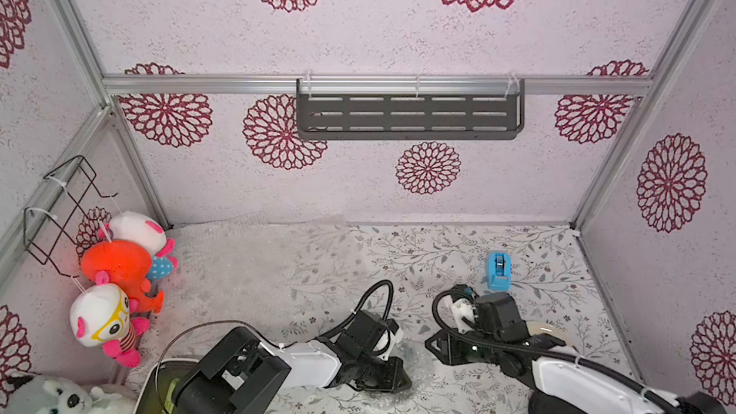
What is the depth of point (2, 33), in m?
0.698
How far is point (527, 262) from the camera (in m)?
1.160
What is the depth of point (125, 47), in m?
0.900
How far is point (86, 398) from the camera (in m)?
0.750
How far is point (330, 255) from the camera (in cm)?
118.0
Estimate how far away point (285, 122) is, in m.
1.036
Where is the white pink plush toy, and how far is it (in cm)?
(140, 229), 96.1 cm
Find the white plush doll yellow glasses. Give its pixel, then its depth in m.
(100, 315), 0.814 m
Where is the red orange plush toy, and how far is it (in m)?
(121, 263), 0.898 m
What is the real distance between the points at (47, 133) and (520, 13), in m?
0.933
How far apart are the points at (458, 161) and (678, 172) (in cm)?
46.9
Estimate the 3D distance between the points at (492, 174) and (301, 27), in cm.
59.8
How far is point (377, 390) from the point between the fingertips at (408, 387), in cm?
10.5
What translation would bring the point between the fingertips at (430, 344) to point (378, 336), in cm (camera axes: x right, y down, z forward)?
-11.1, -3.2, -9.7
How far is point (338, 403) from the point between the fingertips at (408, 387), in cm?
15.2
